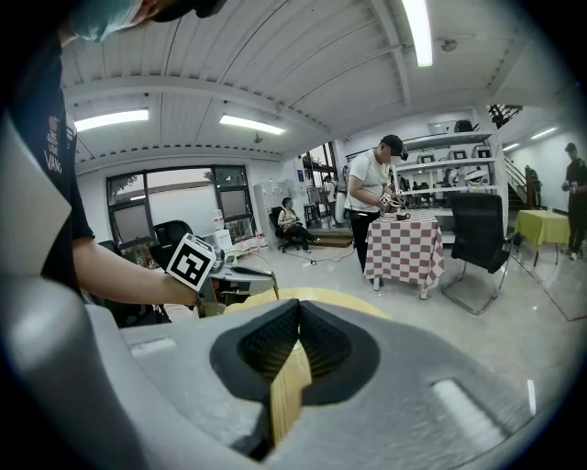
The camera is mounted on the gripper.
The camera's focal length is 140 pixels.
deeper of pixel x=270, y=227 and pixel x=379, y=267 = pixel x=270, y=227
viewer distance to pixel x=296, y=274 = 2.18 meters
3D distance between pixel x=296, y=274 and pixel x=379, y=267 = 1.28 meters
